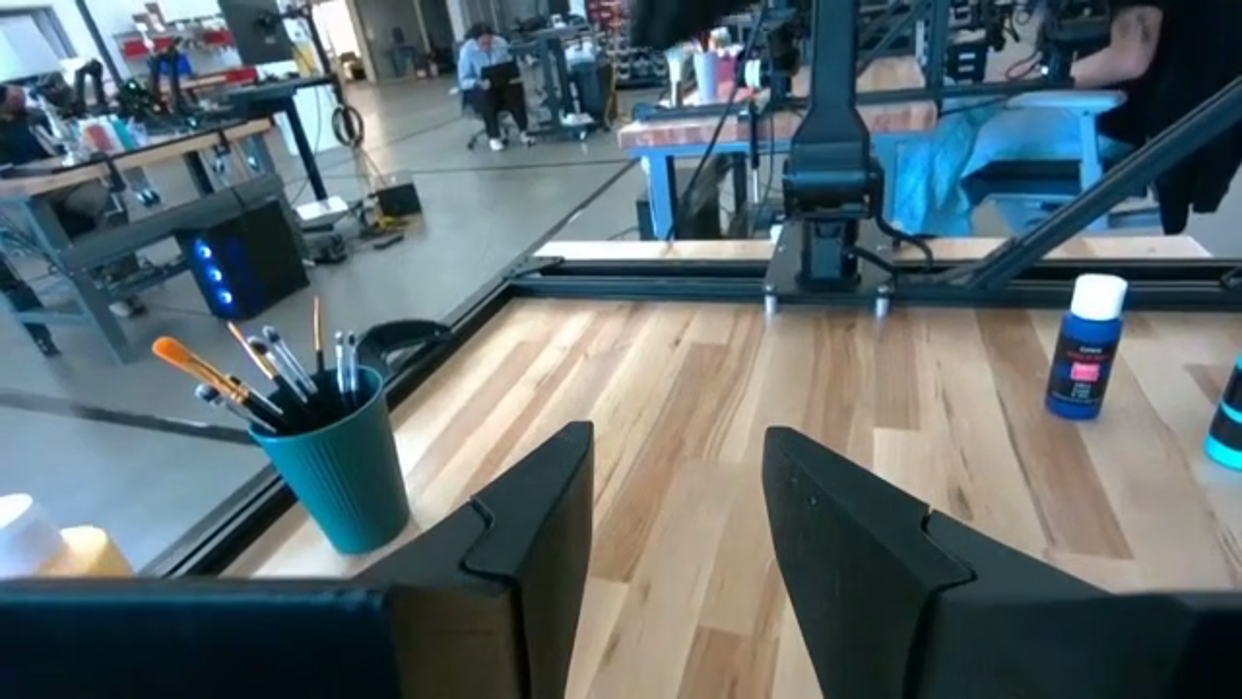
> longest dimension the blue bottle
Measure in m. Roughly is fine. Number only.
0.10
> So how far away from us is the blue bottle in this picture in m? Roughly is fine. Number only.
0.41
